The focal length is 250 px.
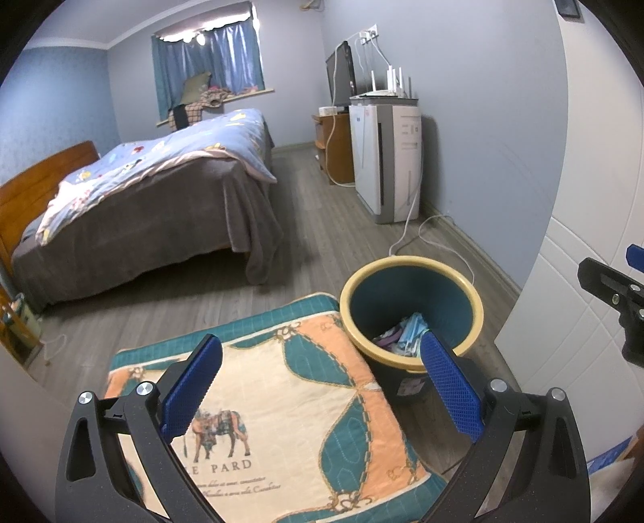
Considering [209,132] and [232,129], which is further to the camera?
[232,129]

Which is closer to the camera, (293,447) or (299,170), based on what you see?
(293,447)

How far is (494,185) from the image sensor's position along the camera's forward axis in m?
0.63

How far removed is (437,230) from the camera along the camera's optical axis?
1.03m

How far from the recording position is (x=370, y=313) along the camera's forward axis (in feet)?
1.71

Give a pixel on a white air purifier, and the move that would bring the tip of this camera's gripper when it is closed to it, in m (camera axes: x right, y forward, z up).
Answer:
[387,160], offset (0.270, 0.823, 0.476)

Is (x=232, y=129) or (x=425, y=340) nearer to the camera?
(x=425, y=340)

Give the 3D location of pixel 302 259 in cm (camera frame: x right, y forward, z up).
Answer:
(-7.8, 97.1, 2.4)

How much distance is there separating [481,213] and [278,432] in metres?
0.88

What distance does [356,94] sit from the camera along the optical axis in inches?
47.10

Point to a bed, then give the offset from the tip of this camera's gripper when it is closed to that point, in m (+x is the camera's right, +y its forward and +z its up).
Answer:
(153, 192), offset (-0.594, 0.565, 0.290)

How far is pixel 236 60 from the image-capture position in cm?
246.6

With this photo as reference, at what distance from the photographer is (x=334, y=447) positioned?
9.69 inches

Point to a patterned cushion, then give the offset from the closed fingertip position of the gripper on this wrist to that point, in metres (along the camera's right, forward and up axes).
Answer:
(282, 410), offset (-0.056, 0.169, -0.167)

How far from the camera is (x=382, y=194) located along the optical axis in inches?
41.06

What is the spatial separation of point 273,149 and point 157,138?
5.393ft

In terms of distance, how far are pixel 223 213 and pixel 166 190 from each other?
23.3 cm

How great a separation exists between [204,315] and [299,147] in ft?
8.86

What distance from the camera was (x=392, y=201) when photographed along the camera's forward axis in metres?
1.07

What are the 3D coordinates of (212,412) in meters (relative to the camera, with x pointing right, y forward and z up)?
(-0.167, 0.300, -0.222)
